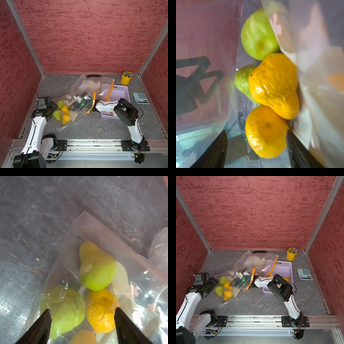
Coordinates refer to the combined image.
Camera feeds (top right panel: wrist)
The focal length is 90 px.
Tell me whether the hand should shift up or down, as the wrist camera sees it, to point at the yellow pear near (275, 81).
up
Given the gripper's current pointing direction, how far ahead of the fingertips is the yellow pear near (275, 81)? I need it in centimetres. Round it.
3
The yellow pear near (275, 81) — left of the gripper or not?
nope
